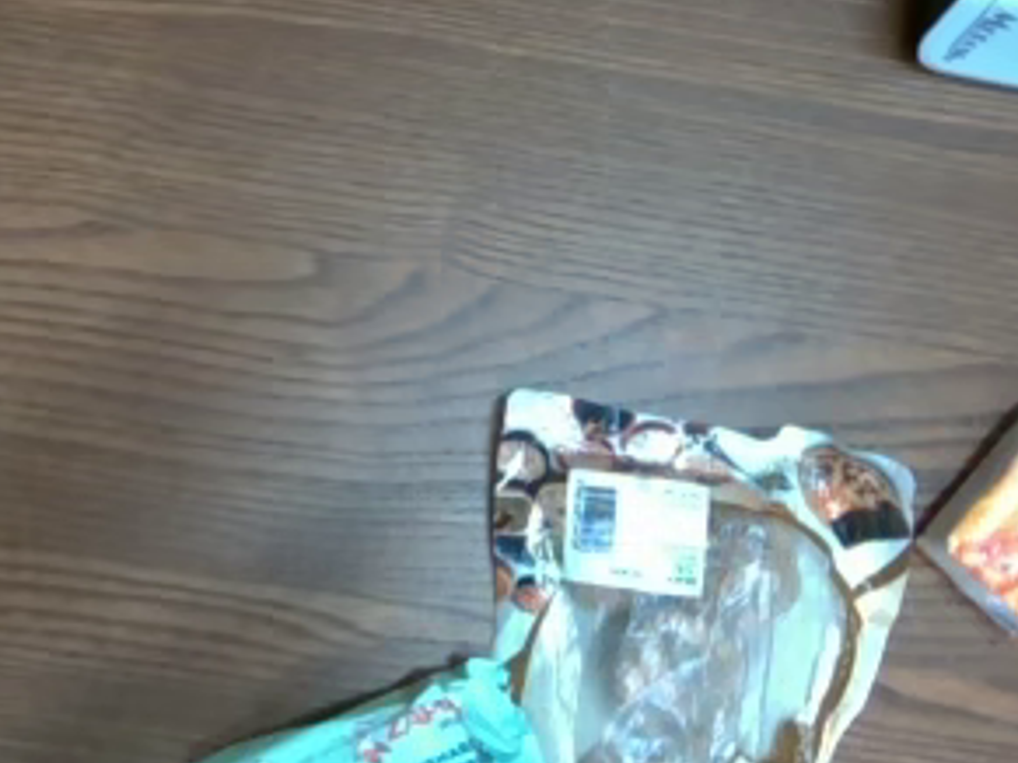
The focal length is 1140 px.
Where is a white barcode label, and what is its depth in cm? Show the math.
Location: (638, 519)
Endpoints: (567, 526), (706, 541)
Size in the image = sqrt((706 - 567)^2 + (541 - 526)^2) = 140 px
Actual size ≈ 4.9 cm
Depth = focal length * actual size / size in the image = 1140 * 4.9 / 140 = 39.9 cm
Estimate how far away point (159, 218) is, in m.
0.420
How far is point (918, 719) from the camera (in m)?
0.422
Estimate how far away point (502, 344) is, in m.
0.425
